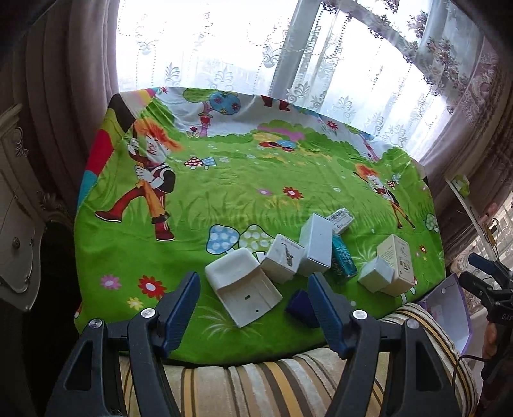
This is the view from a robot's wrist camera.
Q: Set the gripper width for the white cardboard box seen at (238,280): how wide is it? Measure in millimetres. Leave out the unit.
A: 62
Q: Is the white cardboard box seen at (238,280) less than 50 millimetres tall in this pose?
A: yes
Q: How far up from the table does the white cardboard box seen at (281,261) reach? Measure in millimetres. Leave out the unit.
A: 44
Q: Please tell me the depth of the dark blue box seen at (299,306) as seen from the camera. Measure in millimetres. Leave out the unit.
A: 214
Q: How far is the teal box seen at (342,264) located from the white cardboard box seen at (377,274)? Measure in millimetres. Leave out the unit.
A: 62
